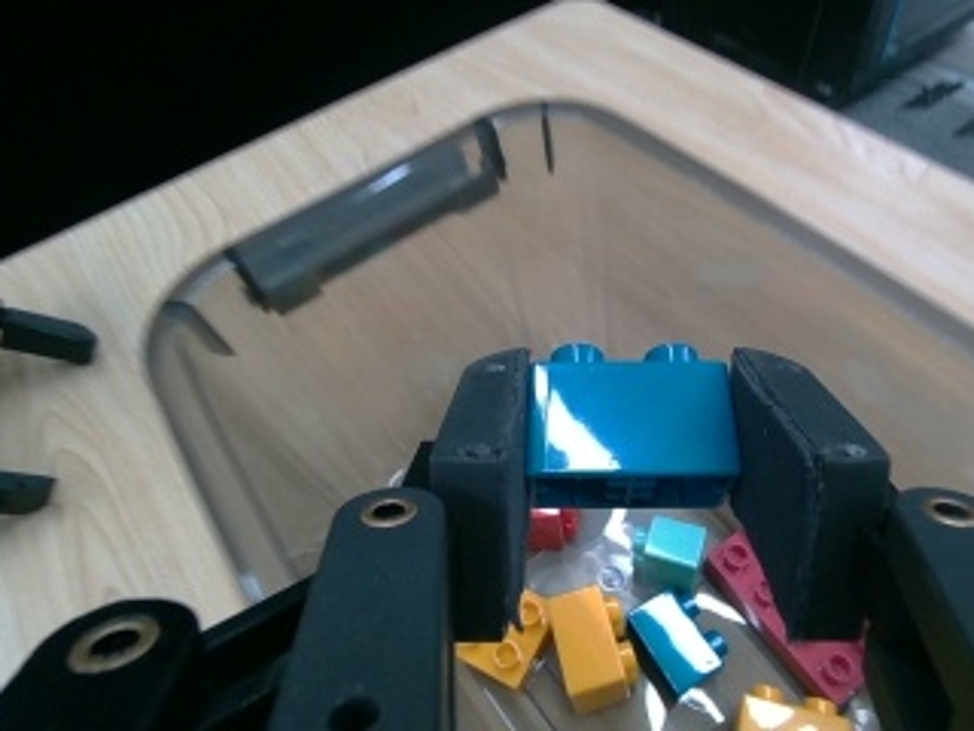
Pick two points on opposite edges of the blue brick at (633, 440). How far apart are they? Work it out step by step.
Physical size: about 2.2 cm
Edges: (633, 360), (633, 507)
Apparent size = 507 - 360 = 147 px
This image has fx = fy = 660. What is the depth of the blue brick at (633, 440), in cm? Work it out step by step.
Depth = focal length * physical size / apparent size = 660 * 2.2 / 147 = 9.9 cm
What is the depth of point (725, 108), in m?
0.443
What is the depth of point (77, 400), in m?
0.336
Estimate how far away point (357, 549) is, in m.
0.063
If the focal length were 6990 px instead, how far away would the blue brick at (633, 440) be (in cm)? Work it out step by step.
Depth = focal length * physical size / apparent size = 6990 * 2.2 / 147 = 104.6 cm
